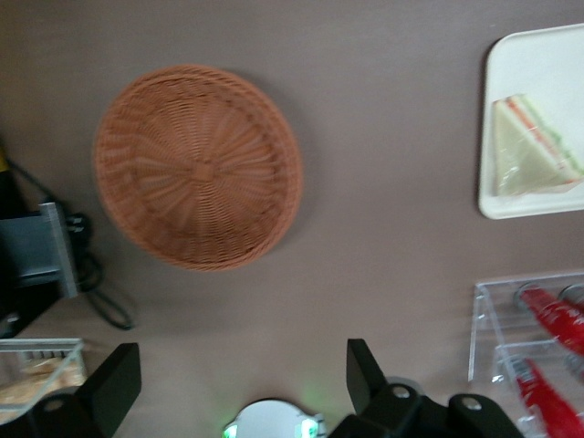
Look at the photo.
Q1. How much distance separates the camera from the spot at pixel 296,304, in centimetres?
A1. Maybe 63.6 centimetres.

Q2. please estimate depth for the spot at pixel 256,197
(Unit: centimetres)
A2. About 54.9 centimetres.

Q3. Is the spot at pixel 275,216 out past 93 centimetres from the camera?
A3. no

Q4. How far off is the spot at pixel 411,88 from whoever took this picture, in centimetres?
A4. Somewhere near 50.3 centimetres.

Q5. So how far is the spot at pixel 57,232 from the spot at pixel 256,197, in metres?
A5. About 0.295 metres apart.

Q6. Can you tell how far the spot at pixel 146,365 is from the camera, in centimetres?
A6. 69.1 centimetres or so.

